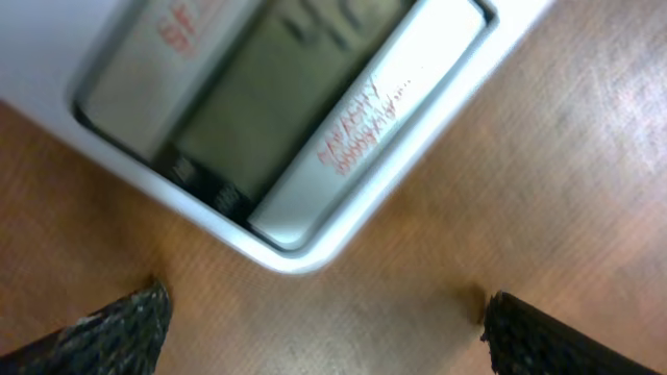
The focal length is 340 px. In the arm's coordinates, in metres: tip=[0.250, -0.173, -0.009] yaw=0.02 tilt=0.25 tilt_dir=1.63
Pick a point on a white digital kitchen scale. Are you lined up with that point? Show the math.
White digital kitchen scale: pixel (263, 108)
Where the gripper would land: (330, 302)
Error right in the picture ≈ -0.014 m
Error up in the picture ≈ 0.053 m
Picture right, in the arm's axes = (cos(yaw), sin(yaw)) = (cos(0.02), sin(0.02)) = (1.000, 0.020)
Picture up, in the arm's axes = (-sin(yaw), cos(yaw)) = (-0.020, 1.000)
Move = error right × picture right + error up × picture up = -0.014 × (1.000, 0.020) + 0.053 × (-0.020, 1.000) = (-0.015, 0.053) m
Goal = tip + move = (0.250, -0.173) + (-0.015, 0.053) = (0.235, -0.120) m
Distance to move = √((-0.015)² + 0.053²) = 0.055 m
Lined up (within 0.02 m)? 0.055 ≥ 0.02, so no
